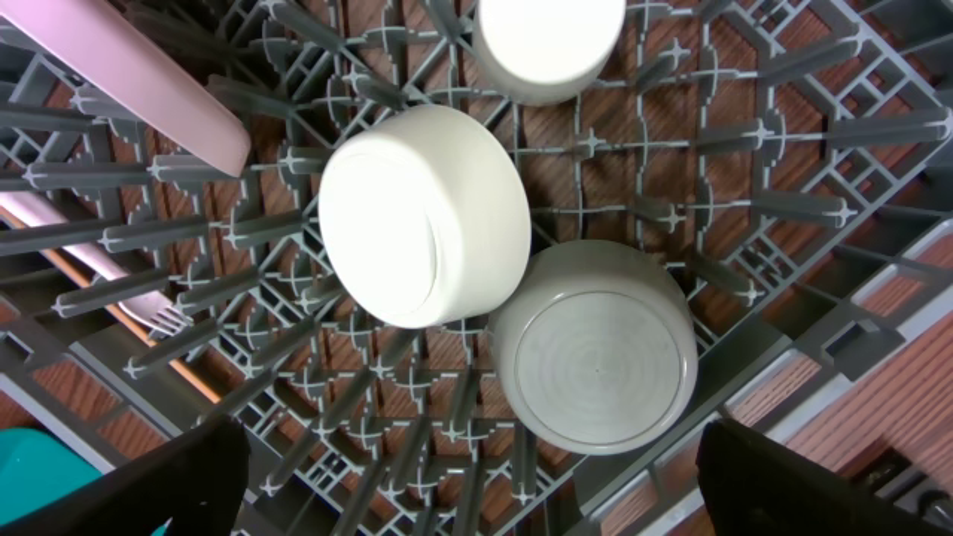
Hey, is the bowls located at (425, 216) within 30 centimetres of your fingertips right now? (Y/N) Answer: Y
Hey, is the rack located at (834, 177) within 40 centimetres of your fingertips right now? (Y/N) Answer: Y
